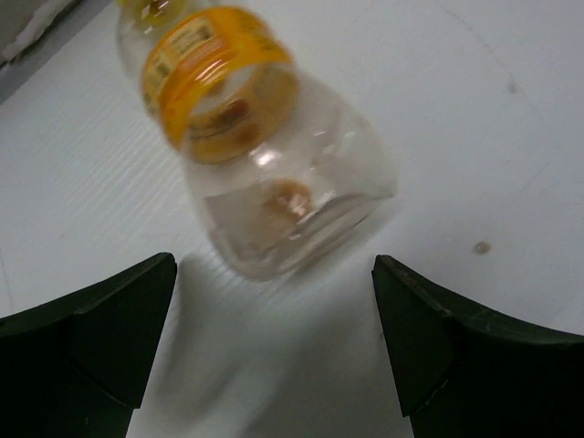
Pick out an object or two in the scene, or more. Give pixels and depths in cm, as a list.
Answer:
- orange label (203,67): 11.2 cm

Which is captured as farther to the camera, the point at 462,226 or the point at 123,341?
the point at 462,226

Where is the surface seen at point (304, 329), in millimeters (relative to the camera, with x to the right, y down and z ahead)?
(8, 45, 151)

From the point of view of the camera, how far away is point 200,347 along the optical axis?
0.154m

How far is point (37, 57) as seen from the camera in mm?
202

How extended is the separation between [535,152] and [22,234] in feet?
0.779

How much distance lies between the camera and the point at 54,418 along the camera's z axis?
7.7 centimetres

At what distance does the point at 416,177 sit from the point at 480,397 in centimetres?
10.4

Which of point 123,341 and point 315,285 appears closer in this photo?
point 123,341

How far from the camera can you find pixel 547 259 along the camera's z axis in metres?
0.144

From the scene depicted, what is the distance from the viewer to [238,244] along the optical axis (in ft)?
0.506

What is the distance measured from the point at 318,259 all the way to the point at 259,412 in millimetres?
68

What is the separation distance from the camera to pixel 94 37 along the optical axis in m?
0.183

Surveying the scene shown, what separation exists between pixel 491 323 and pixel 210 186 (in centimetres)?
11.7

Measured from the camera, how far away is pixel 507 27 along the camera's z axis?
16.0cm

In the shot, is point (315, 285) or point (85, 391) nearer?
point (85, 391)

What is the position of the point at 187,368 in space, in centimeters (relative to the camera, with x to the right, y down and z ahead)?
(-4.2, 6.3, 15.4)

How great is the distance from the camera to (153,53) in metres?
0.118
